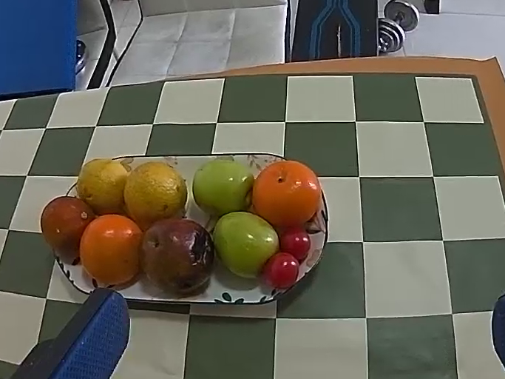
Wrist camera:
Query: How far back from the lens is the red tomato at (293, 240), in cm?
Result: 39.0 centimeters
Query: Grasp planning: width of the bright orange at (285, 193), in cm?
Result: 6.0 centimeters
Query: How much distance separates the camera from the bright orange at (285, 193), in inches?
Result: 15.4 inches
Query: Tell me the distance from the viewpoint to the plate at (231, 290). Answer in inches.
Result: 15.3 inches
